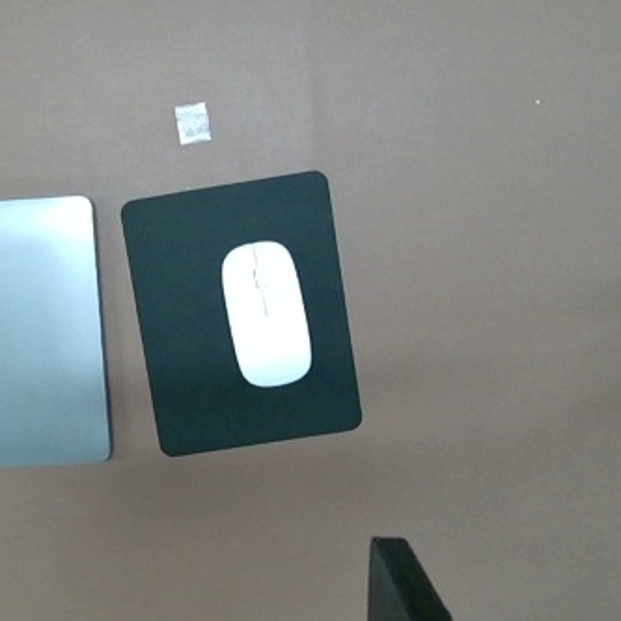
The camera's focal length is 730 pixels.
Along the approach direction, how far is the white mouse @ (262, 289) past the fingertips?
a. 1068 mm
b. 407 mm
c. 659 mm
Answer:
b
Based on the hand-eye camera, up or down to aim at the white mouse @ (262, 289)?
a. up
b. down
Answer:
a
How far apart sideways are the gripper tips and the white mouse @ (262, 289), and in what direction?
a. 55 mm right
b. 55 mm left
Answer:
a
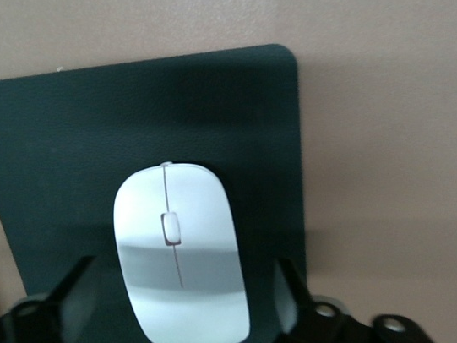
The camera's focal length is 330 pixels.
Based on the hand-eye camera, up or down to aim at the mouse @ (176, 239)?
a. up
b. down
Answer:
a
How far apart sideways are the gripper tips and the mouse @ (176, 239), and in what direction? Measure in mm.
Answer:
5 mm left
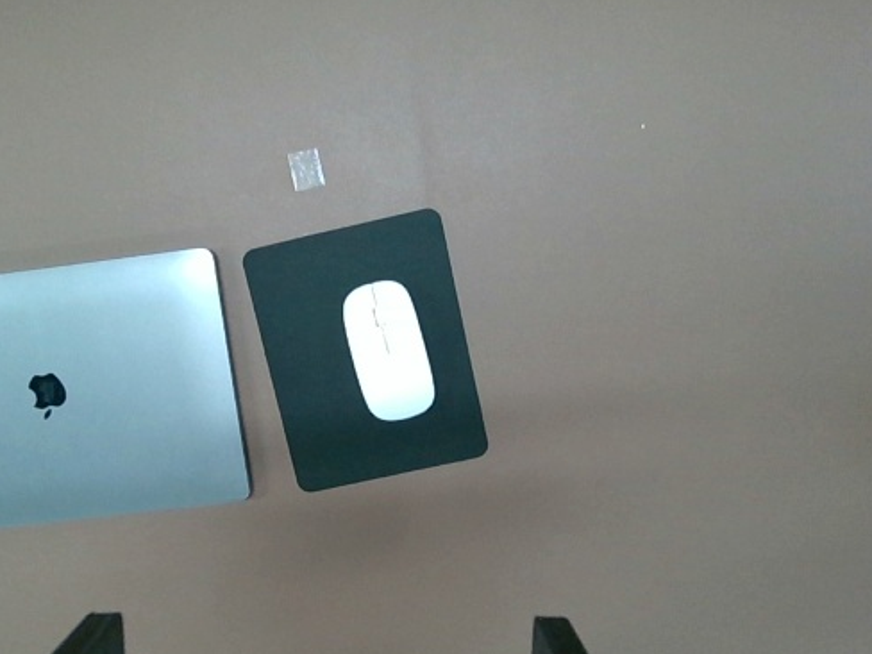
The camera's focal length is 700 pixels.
Based on the hand-eye camera, up or down to aim at the white mouse @ (381, 326)?
a. down
b. up
Answer:
b
How far apart sideways are the gripper tips and the white mouse @ (381, 326), and in what direction? Measure in mm.
Answer:
16 mm right
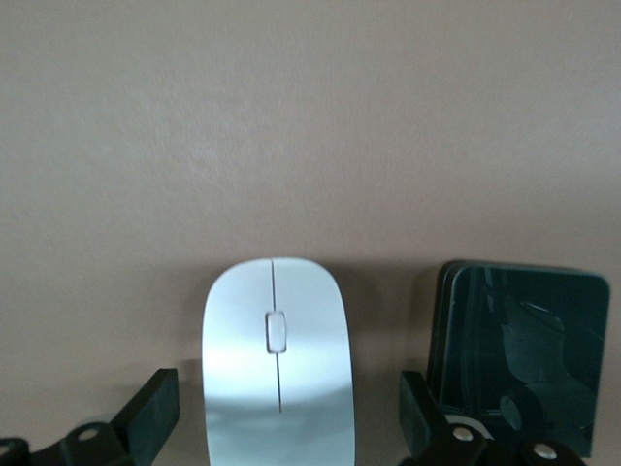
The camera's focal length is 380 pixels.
How far apart sideways are the gripper tips and the mouse @ (278, 390), and in what direction? Measure in mm.
Answer:
3 mm left
